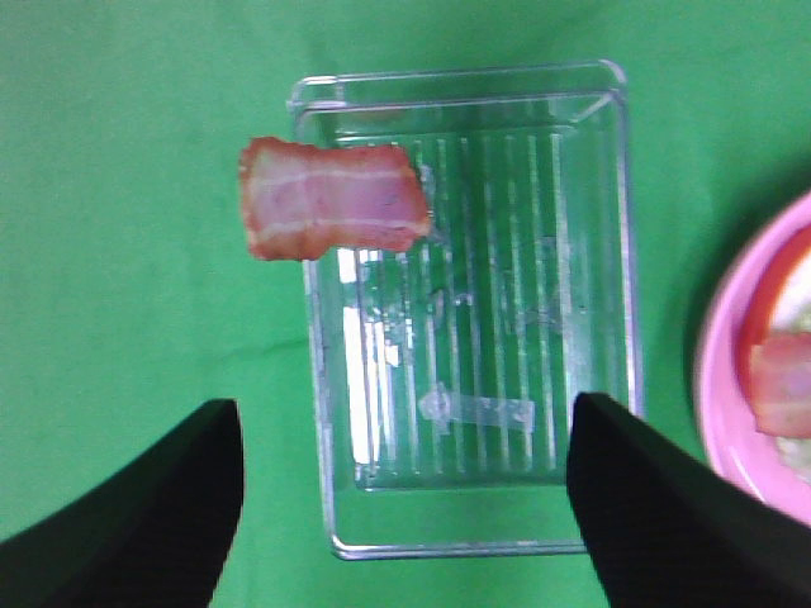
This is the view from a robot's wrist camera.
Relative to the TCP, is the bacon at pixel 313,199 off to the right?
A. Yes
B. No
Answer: B
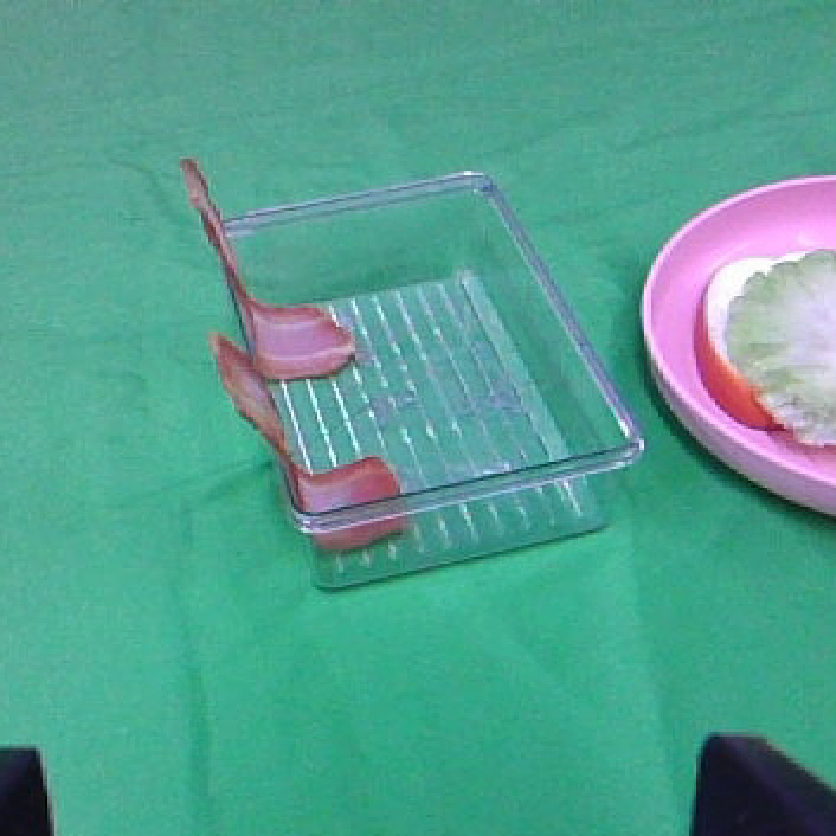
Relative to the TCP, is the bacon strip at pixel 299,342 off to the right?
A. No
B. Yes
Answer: A
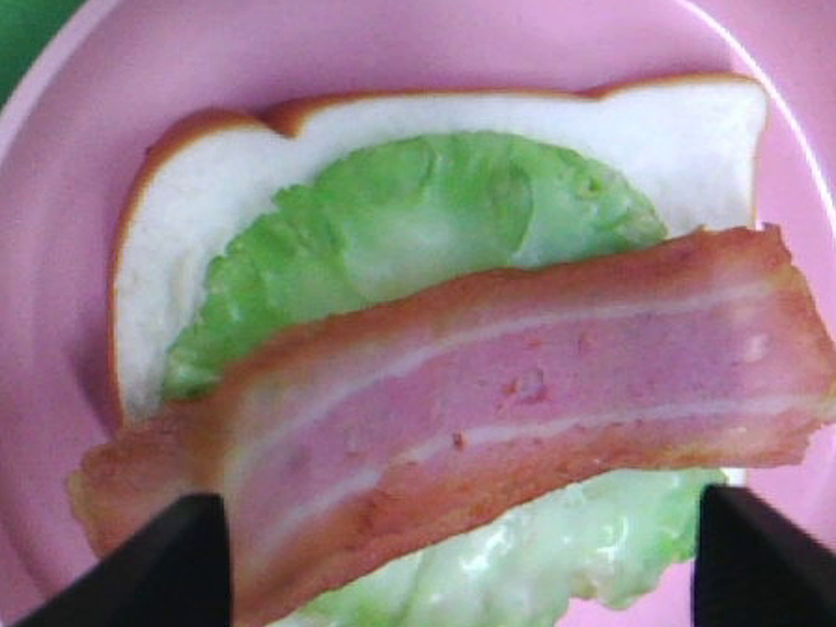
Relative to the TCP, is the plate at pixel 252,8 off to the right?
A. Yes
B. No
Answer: B
